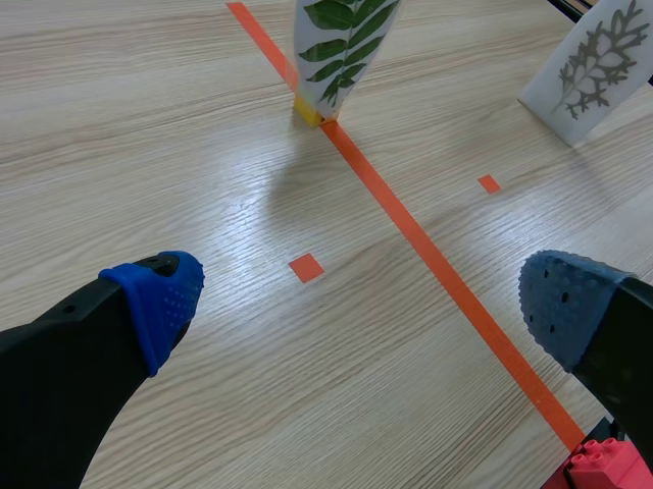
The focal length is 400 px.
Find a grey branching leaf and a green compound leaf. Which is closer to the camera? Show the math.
Grey branching leaf: at (606, 45), depth ≈ 38.8 cm
Green compound leaf: at (334, 15), depth ≈ 26.3 cm
Compare the depths: 26.3 < 38.8
Closer to the camera: green compound leaf
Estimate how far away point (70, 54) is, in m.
0.357
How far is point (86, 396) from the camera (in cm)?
7.3
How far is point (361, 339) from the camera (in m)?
0.285
